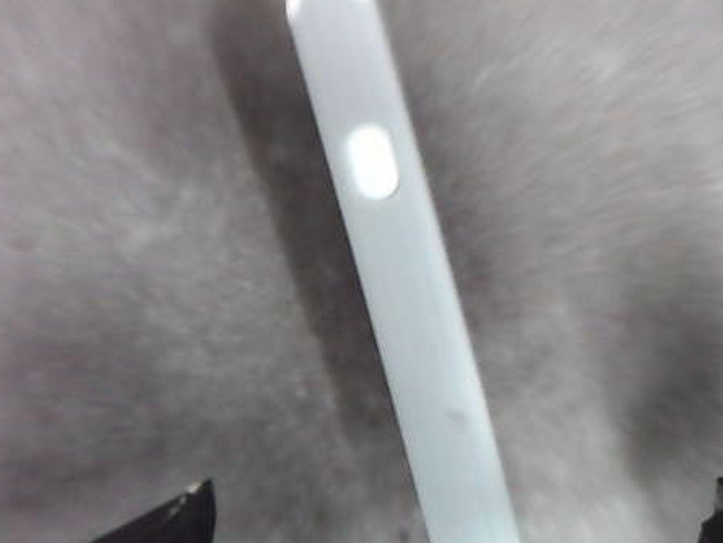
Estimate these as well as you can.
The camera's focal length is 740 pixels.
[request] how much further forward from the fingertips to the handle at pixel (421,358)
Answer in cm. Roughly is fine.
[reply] ~3 centimeters
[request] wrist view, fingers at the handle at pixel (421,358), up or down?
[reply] up
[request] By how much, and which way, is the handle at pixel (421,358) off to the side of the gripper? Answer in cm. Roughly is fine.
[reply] left: 1 centimeter
